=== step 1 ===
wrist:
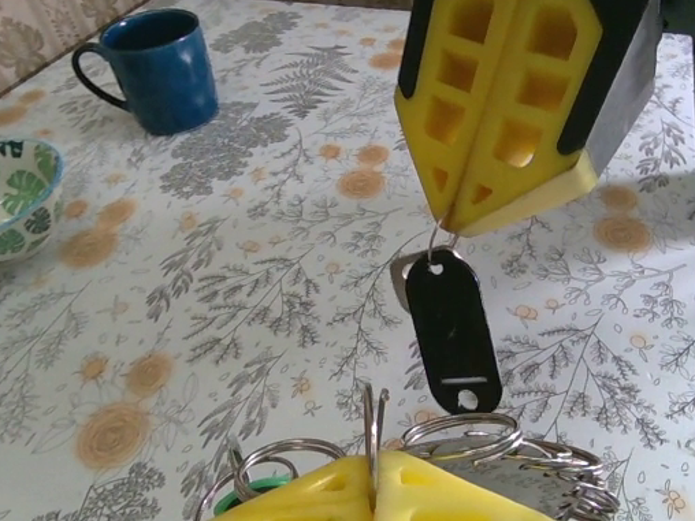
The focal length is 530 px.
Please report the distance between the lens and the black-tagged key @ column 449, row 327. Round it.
6 inches
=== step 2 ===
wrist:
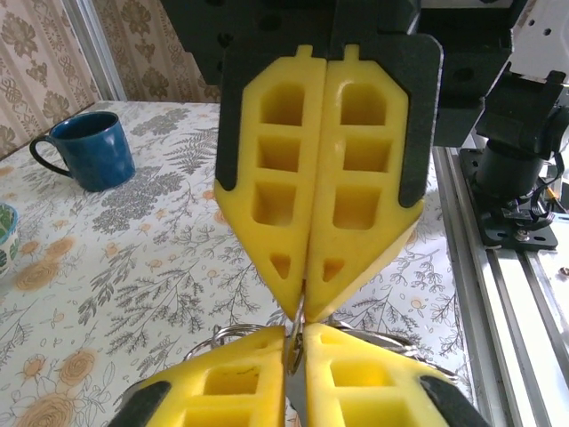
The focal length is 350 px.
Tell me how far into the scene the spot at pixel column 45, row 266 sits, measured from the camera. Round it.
15 inches
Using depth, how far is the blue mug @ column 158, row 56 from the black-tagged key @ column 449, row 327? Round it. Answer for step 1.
16 inches
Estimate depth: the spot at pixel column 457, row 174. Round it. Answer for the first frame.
5 inches
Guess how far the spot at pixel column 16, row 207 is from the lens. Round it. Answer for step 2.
19 inches
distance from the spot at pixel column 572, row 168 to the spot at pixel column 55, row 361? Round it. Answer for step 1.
13 inches
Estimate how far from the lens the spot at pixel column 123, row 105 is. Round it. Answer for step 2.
30 inches
